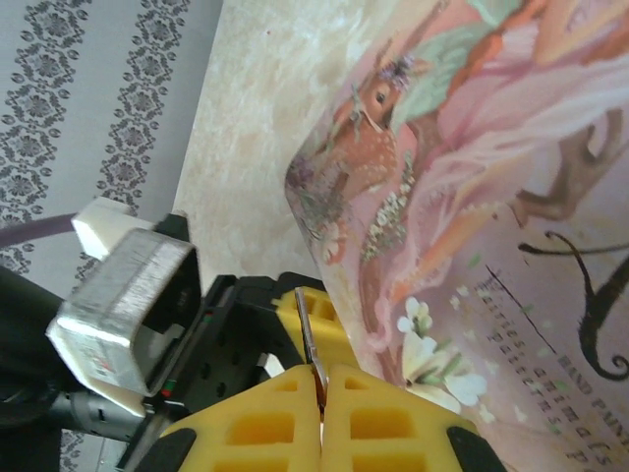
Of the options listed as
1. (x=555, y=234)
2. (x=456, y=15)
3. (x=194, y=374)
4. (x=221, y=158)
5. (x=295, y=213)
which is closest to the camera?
(x=555, y=234)

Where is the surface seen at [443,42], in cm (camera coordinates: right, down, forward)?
(4.4, -6.7, 13.0)

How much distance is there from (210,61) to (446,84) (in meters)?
0.569

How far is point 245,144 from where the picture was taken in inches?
17.62

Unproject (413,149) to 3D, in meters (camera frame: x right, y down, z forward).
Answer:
(0.034, -0.031, 0.135)

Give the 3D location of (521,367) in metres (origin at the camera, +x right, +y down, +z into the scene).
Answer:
(0.051, 0.032, 0.095)

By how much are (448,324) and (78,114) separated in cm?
66.0

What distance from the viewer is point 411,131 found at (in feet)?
0.447

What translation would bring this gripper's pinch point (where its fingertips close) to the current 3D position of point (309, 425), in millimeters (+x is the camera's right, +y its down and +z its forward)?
(-2, -4, -28)

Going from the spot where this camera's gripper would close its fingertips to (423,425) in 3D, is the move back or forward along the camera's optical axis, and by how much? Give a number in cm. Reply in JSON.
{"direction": "back", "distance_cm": 2.9}

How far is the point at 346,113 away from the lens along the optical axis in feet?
0.540

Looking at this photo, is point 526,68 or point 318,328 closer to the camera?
point 526,68

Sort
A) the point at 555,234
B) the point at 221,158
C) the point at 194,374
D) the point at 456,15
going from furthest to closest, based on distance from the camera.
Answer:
1. the point at 221,158
2. the point at 194,374
3. the point at 456,15
4. the point at 555,234

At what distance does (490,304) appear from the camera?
4.12 inches

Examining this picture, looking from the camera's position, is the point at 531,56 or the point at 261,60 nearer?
the point at 531,56

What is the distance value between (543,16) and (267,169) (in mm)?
309

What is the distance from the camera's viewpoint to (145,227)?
140 millimetres

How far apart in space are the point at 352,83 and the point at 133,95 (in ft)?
1.909

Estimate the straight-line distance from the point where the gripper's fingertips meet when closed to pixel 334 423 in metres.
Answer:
0.028

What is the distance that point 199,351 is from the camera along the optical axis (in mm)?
163

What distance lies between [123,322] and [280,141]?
30.2 centimetres

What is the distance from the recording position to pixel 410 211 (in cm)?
13.2

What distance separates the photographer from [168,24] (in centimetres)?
63.5

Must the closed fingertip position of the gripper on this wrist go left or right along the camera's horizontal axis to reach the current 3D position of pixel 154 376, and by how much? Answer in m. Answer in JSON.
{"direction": "left", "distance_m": 0.059}

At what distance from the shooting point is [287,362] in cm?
20.2

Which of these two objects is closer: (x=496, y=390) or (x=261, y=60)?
(x=496, y=390)
